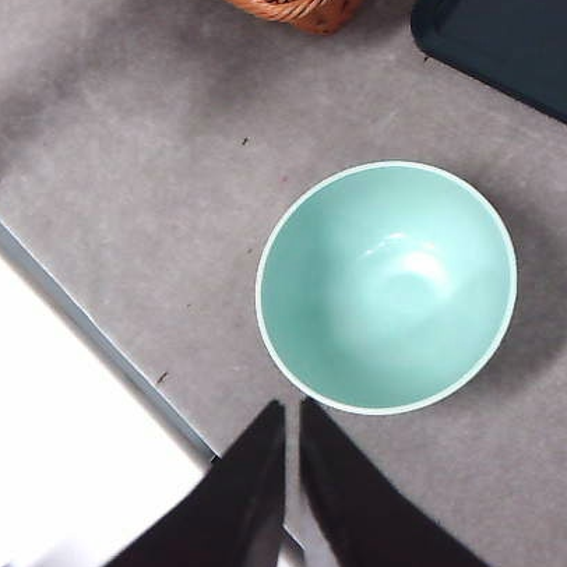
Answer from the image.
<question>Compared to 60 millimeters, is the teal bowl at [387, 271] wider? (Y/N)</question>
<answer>Y</answer>
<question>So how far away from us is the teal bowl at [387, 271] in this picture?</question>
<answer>338 millimeters</answer>
